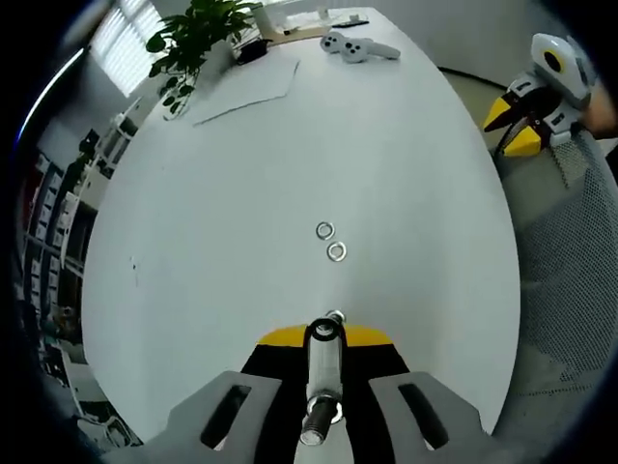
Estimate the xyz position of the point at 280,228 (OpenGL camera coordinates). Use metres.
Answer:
(-0.043, 0.007, -0.223)

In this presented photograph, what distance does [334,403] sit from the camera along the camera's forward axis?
0.139 metres

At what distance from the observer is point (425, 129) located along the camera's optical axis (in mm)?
228

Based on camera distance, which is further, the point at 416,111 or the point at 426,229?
the point at 416,111

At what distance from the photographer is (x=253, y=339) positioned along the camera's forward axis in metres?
0.188

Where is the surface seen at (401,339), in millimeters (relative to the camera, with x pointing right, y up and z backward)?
(76, -96, -160)

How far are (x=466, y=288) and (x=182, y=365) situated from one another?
361 millimetres

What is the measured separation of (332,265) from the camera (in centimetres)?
19.8

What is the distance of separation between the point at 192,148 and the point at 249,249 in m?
0.286

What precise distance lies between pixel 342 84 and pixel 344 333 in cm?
38.3

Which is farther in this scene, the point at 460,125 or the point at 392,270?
the point at 460,125

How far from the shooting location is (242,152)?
0.927 ft

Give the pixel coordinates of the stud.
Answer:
[318, 420]

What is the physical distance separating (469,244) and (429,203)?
6.3 centimetres

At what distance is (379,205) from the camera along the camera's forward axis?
20.7 cm

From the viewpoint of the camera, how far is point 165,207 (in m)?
0.292

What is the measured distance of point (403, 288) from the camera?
17.6 cm

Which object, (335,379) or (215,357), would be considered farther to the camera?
(215,357)

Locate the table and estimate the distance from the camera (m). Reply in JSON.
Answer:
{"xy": [222, 194], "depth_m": 0.262}
